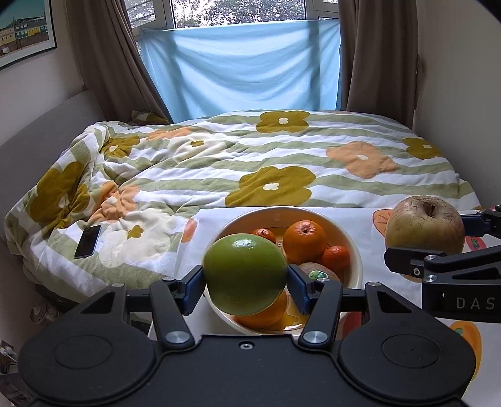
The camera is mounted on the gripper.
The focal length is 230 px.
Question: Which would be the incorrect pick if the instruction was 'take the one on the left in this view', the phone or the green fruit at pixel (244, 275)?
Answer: The green fruit

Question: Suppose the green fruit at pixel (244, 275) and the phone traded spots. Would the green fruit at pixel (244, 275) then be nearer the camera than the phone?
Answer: No

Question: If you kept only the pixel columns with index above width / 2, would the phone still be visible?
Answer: No

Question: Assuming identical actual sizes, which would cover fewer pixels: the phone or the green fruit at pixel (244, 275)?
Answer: The phone

